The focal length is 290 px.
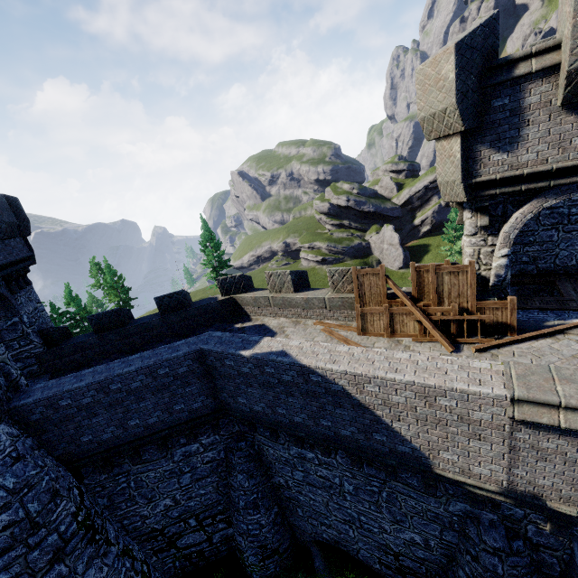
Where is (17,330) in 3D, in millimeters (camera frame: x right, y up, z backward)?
(-11063, -1675, -11781)

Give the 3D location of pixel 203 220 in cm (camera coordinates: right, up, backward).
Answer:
(-1259, 1006, -4262)

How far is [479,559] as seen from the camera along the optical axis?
7230 mm

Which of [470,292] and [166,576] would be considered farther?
[166,576]

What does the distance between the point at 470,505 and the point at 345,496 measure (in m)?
4.06

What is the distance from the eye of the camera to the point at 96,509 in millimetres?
9570

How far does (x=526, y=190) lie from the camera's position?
7.25 m

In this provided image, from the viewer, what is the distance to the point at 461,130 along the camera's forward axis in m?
7.10

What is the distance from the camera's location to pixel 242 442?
11.4 metres

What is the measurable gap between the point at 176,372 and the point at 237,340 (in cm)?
235

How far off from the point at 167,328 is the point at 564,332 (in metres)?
14.3

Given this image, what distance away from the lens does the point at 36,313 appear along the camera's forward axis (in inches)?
528

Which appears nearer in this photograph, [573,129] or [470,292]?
[573,129]

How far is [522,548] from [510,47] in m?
112

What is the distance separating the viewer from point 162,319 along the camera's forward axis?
13211 mm

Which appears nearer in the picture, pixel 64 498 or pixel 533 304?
pixel 64 498

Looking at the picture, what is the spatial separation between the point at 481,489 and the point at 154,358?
9.52 metres

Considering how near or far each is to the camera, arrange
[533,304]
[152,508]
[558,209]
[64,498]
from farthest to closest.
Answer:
[152,508] → [558,209] → [533,304] → [64,498]

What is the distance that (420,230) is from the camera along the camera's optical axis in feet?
201

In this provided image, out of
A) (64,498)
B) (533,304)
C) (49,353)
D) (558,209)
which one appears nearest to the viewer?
(64,498)

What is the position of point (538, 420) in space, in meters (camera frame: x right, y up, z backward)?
(4.35, -2.29, -5.04)

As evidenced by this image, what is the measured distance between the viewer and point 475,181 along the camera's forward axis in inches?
298

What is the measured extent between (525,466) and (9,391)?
13.9 meters
